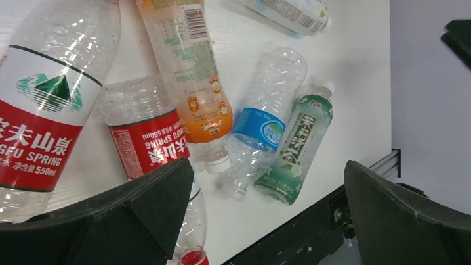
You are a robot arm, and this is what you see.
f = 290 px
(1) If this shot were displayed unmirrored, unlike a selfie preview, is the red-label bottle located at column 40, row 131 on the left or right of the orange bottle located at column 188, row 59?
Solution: Left
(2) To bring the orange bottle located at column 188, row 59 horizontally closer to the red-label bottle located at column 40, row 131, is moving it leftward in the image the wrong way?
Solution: No
